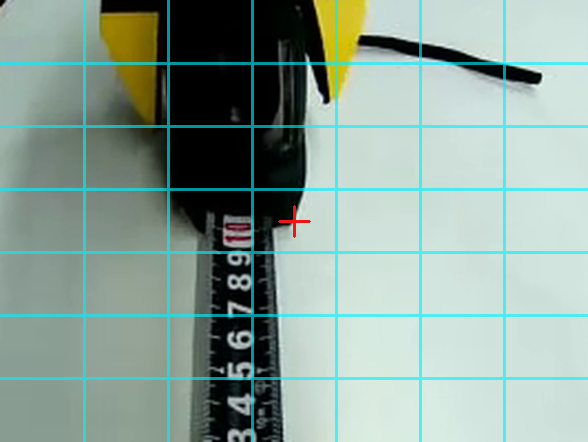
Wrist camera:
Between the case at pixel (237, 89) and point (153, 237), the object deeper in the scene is point (153, 237).
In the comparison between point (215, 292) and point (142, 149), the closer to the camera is point (215, 292).
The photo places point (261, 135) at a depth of 14.5 centimeters.
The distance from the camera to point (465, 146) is 20.8 centimeters.
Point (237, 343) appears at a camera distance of 13.3 centimeters.
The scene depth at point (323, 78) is 17.6 centimeters.
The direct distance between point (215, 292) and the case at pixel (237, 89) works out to 6.3 centimeters.
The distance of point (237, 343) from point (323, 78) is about 10.5 centimeters.
